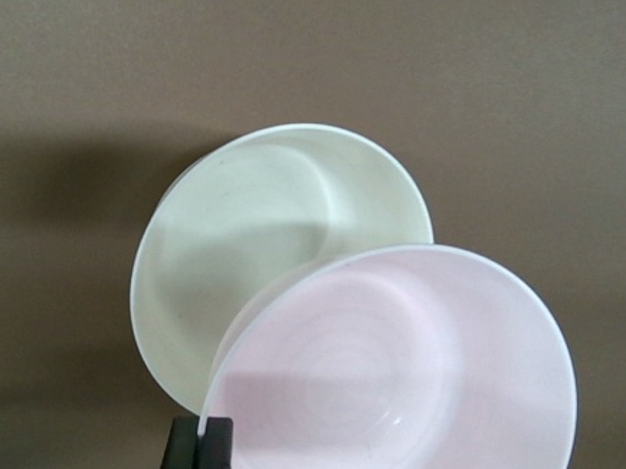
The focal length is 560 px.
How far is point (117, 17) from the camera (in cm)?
21.1
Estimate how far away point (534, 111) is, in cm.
27.7
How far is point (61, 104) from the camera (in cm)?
21.4
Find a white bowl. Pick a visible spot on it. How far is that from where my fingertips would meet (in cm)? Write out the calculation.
Where the fingertips would meet: pixel (201, 450), depth ≈ 16.4 cm
White bowl: pixel (246, 248), depth ≈ 24.7 cm
Ahead = object depth - fingertip depth = 24.7 - 16.4 = 8.3 cm
Right of the fingertips ≈ 1.5 cm
Down from the fingertips ≈ -5.8 cm
Distance = √(ahead² + right² + down²) = √(8.3² + 1.5² + (-5.8)²) = 10.2 cm
